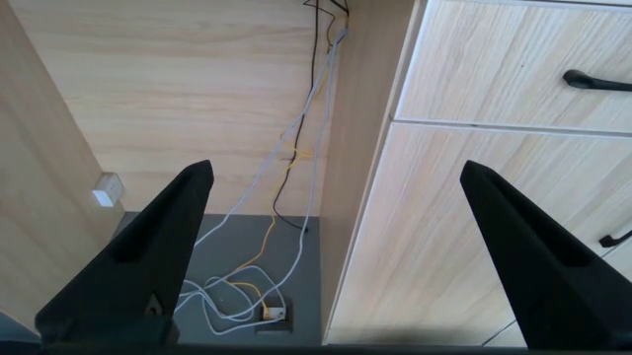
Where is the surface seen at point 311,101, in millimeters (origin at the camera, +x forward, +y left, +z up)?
(860, 11, 233)

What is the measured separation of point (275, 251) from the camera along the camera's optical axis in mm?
1121

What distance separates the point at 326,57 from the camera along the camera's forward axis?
0.774 meters

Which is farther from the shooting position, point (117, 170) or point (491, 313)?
point (117, 170)

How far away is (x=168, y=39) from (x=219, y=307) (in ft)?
2.424

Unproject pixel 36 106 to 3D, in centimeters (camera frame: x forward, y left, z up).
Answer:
(79.5, 66.1, 20.5)

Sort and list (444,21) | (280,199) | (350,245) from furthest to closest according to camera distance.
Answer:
(280,199) > (350,245) > (444,21)

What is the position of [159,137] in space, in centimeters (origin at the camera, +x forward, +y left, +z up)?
(96.9, 45.3, 15.8)

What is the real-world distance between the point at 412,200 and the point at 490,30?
0.734 feet

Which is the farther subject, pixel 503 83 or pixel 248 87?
pixel 248 87

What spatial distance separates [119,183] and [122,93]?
0.343 meters

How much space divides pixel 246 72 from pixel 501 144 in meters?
0.629

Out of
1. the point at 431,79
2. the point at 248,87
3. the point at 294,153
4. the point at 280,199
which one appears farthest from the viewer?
the point at 280,199

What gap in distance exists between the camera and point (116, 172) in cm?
107.1

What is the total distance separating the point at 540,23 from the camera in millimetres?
278

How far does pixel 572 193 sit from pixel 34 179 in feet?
3.513

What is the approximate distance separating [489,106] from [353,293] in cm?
43.1

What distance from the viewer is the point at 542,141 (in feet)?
1.215

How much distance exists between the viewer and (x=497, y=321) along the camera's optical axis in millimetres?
741

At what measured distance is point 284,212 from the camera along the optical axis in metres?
1.197

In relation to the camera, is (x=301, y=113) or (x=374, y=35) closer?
(x=374, y=35)

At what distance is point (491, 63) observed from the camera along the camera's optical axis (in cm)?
30.4

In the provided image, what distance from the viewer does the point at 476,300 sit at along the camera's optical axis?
2.181 feet
